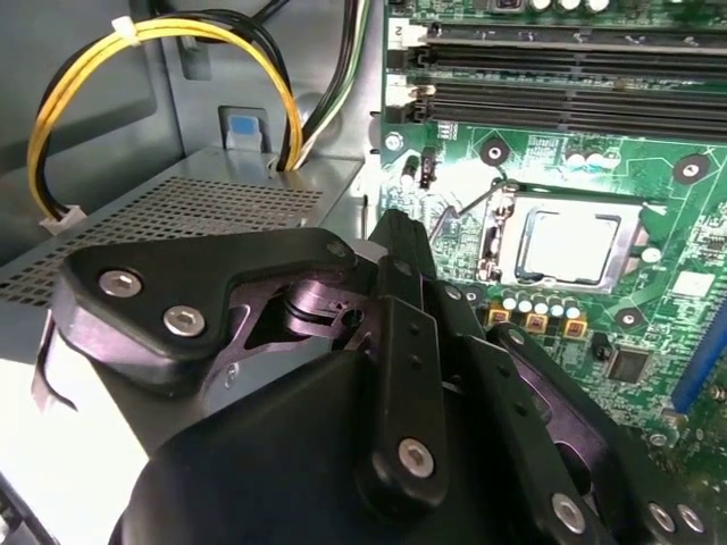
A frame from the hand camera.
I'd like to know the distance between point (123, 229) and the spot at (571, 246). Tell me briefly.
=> It's about 18.2 cm.
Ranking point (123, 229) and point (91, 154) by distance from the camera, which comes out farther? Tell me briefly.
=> That's point (91, 154).
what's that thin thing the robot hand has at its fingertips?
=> a thin dark wire or cable
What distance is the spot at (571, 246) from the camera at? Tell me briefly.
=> About 19.9 cm from the camera.
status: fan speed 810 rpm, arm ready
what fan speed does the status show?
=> 810 rpm
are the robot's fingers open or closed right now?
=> closed, or nearly so
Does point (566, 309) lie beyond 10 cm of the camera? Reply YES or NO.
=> YES
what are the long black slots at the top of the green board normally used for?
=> holding memory sticks (ram)
